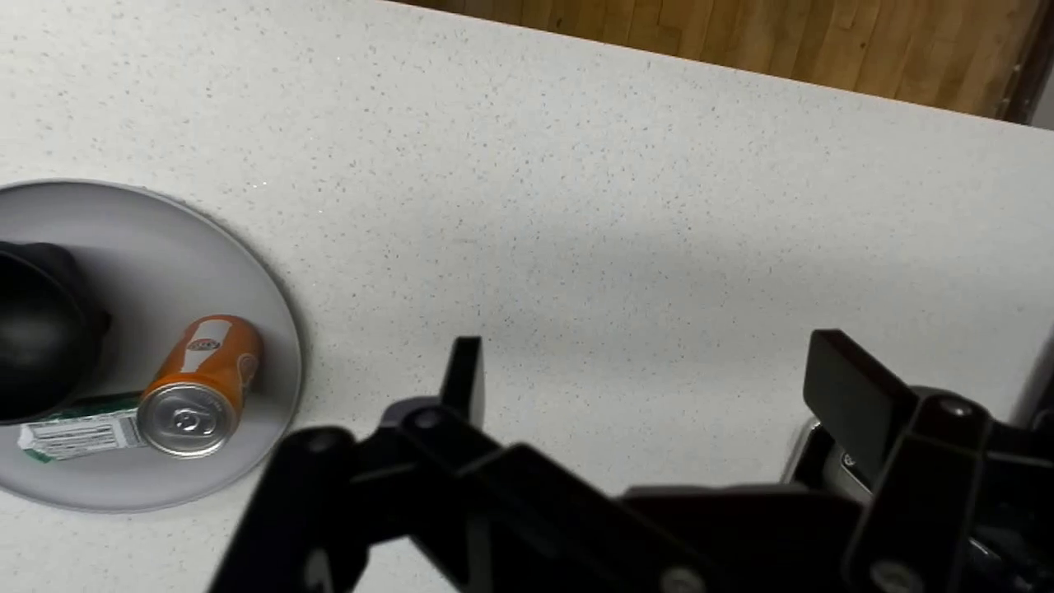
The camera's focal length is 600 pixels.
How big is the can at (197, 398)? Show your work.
Real span ≈ 10.7 cm
Opposite edges: (162, 451), (248, 322)
Span in pixels = √((248 - 162)² + (451 - 322)²) = 155 px
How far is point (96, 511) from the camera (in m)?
0.471
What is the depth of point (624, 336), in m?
0.534
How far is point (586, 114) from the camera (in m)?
0.459
